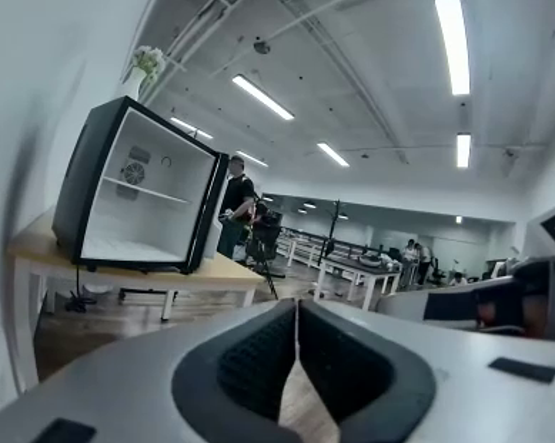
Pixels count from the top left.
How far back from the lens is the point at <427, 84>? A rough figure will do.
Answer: I'd say 241 cm.
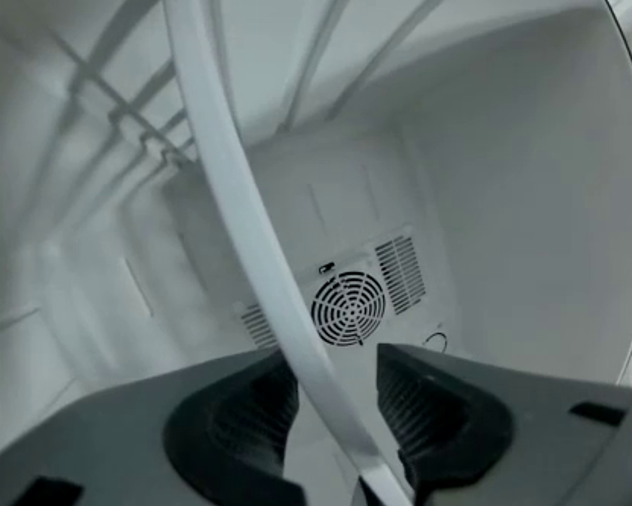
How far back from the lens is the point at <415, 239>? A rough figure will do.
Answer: I'd say 25 cm.
